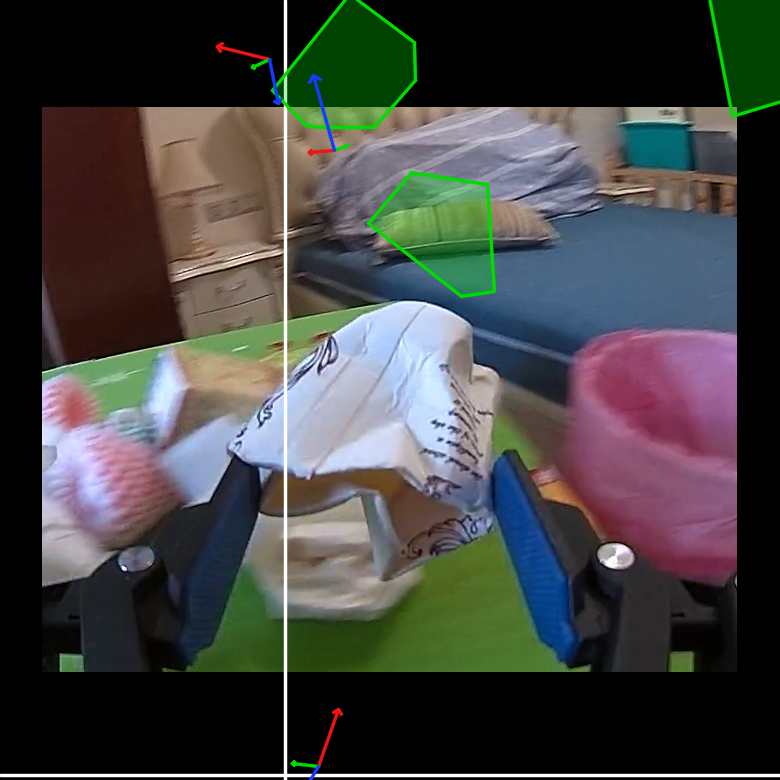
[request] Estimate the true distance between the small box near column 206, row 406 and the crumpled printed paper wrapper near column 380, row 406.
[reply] 19.3 centimetres or so.
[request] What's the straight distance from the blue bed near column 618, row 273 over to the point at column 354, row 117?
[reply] ~153.4 centimetres
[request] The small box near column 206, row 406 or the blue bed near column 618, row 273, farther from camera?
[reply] The blue bed is more distant.
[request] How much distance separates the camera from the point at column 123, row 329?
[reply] Roughly 88.6 centimetres from the viewpoint.
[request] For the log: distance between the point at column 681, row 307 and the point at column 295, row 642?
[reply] 92.6 centimetres or so.
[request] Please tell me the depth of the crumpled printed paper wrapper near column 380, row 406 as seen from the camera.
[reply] Roughly 11.6 centimetres.
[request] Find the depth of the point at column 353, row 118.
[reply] The point at column 353, row 118 sits about 201.2 centimetres away.
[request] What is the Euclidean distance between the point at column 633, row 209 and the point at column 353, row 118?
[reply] Estimated: 137.1 centimetres.
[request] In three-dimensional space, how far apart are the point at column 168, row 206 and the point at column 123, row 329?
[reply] 115.9 centimetres
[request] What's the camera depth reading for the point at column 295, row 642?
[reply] I'd say 20.5 centimetres.
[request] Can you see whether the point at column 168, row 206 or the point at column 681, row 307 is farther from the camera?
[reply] I think the point at column 168, row 206.
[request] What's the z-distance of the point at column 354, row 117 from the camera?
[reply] 201.5 centimetres or so.
